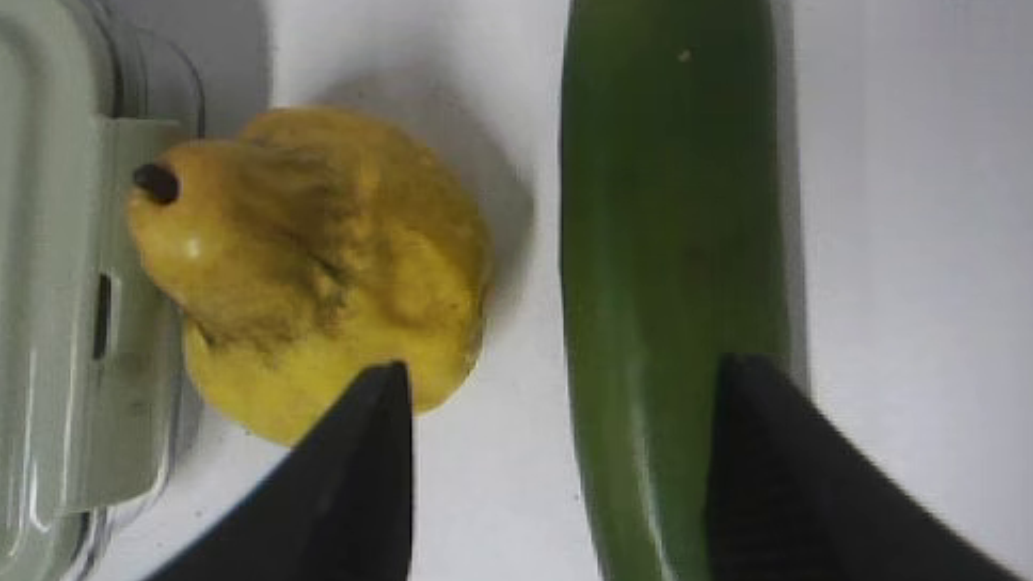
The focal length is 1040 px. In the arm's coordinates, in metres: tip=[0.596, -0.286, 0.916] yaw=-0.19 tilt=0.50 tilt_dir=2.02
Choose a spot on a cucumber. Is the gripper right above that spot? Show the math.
Cucumber: pixel (666, 272)
Going straight down, the gripper lands at: (682, 331)
Error right in the image ≈ -0.003 m
Error up in the image ≈ 0.012 m
Image right, in the arm's axes = (cos(yaw), sin(yaw)) = (cos(-0.19), sin(-0.19)) = (0.982, -0.189)
Image up, in the arm's axes = (-sin(yaw), cos(yaw)) = (0.189, 0.982)
Move = error right × image right + error up × image up = -0.003 × (0.982, -0.189) + 0.012 × (0.189, 0.982) = (-0.001, 0.012) m
Goal = tip + move = (0.596, -0.286) + (-0.001, 0.012) = (0.595, -0.274) m
Distance to move = √((-0.001)² + 0.012²) = 0.012 m
Lined up (within 0.02 m)? 0.012 < 0.02, so yes
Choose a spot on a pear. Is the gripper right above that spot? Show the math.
Pear: pixel (316, 272)
Going straight down, the gripper lands at: (682, 331)
Error right in the image ≈ -0.065 m
Error up in the image ≈ 0.012 m
Image right, in the arm's axes = (cos(yaw), sin(yaw)) = (cos(-0.19), sin(-0.19)) = (0.982, -0.189)
Image up, in the arm's axes = (-sin(yaw), cos(yaw)) = (0.189, 0.982)
Move = error right × image right + error up × image up = -0.065 × (0.982, -0.189) + 0.012 × (0.189, 0.982) = (-0.062, 0.024) m
Goal = tip + move = (0.596, -0.286) + (-0.062, 0.024) = (0.534, -0.262) m
Distance to move = √((-0.062)² + 0.024²) = 0.066 m
Lined up (within 0.02 m)? 0.066 ≥ 0.02, so no
